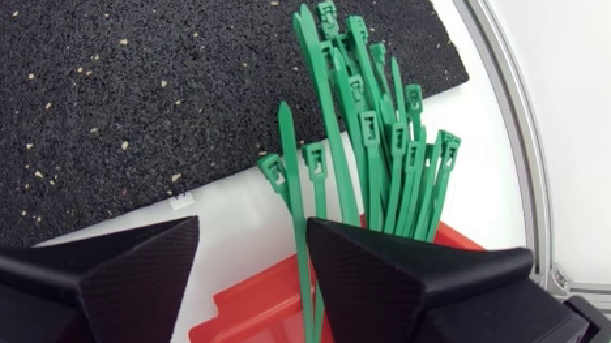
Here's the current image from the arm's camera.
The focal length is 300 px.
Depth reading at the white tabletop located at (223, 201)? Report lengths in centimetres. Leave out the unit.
18.8
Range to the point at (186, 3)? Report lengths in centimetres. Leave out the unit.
17.4
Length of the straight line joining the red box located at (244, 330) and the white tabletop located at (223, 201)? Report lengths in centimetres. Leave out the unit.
9.0
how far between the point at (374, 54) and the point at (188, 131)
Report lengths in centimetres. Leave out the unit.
11.7
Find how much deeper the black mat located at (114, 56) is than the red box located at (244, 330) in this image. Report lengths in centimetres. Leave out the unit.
3.2
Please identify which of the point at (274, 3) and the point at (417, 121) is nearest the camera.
point at (417, 121)
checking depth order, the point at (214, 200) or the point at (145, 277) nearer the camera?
point at (145, 277)
